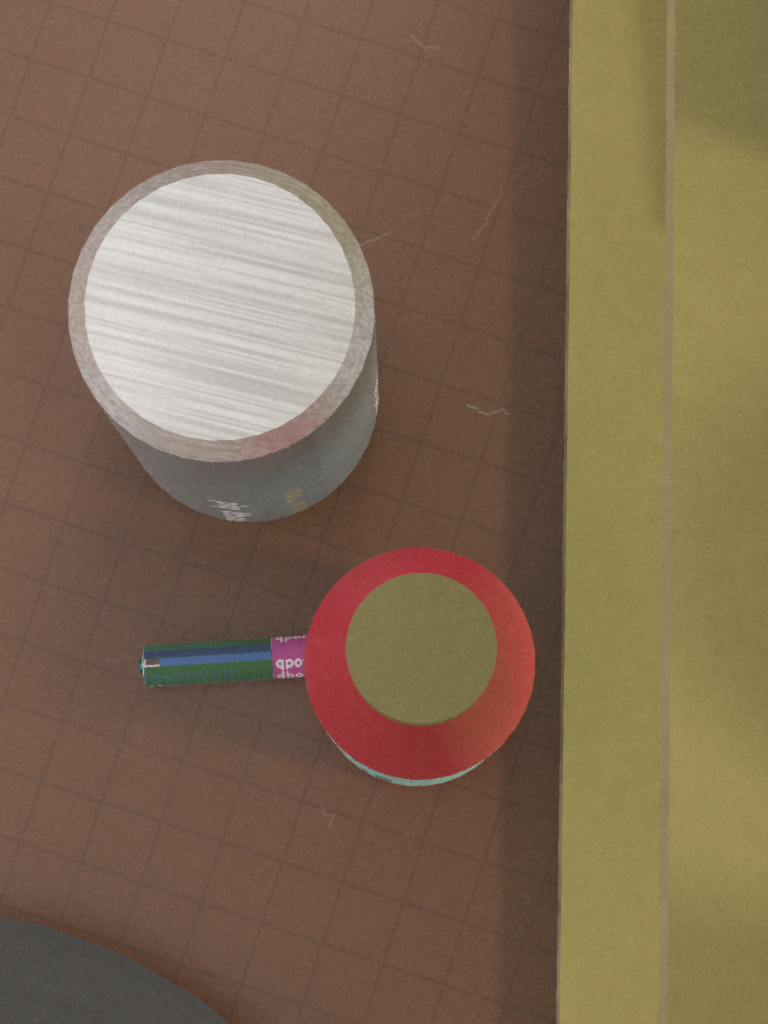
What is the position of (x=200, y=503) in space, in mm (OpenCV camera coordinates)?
(-45, -2, 663)

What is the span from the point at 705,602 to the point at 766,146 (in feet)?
0.235

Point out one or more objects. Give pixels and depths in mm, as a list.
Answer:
- can (230, 337): 573 mm

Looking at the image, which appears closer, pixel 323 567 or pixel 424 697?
pixel 424 697

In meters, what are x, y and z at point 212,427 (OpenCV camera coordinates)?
(-0.036, -0.018, 0.571)

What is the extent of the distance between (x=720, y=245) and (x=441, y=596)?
0.138 metres

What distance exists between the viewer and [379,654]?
0.532 m

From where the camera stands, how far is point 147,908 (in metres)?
0.680

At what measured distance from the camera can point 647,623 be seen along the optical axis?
2.212 feet

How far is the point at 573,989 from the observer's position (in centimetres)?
66.4

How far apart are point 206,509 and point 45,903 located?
10.8 cm

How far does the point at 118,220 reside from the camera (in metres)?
0.576

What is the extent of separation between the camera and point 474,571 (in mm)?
575

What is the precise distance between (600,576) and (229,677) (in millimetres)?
97

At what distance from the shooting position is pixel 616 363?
0.682 m

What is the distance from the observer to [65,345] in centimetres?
69.7

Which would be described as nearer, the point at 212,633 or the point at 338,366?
the point at 338,366

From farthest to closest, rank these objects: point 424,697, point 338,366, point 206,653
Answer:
point 206,653 > point 338,366 > point 424,697
